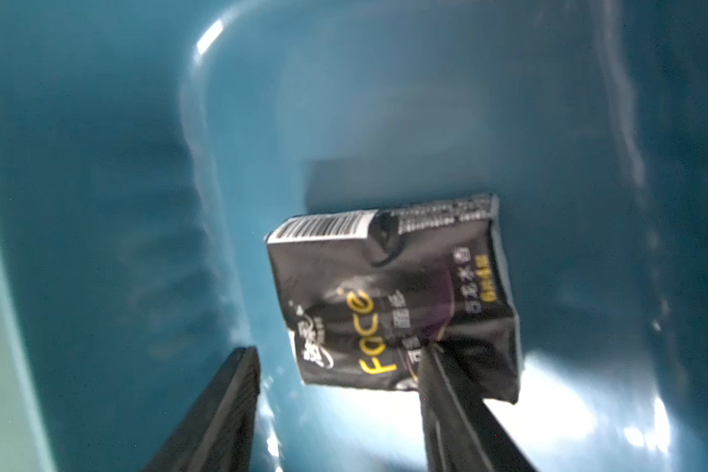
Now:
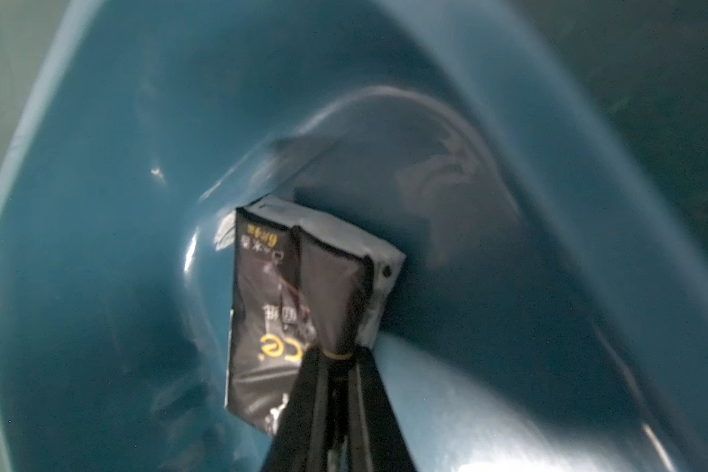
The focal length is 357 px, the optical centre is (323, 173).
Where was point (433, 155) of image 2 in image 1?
[547, 3]
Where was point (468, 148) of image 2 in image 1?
[589, 3]
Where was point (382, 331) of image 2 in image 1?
moved
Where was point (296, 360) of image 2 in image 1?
moved
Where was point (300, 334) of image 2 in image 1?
moved
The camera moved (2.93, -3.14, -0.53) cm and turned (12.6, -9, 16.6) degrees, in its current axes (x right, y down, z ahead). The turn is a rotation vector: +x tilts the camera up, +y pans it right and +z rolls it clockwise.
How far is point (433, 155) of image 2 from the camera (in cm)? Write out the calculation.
Same point in image 1: (547, 3)
Lens distortion: small, but non-square pixels can throw off triangulation
Depth ≈ 9.2 cm
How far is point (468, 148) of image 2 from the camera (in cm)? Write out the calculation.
Same point in image 1: (589, 3)
Lens distortion: small, but non-square pixels can throw off triangulation
Depth ≈ 8.7 cm
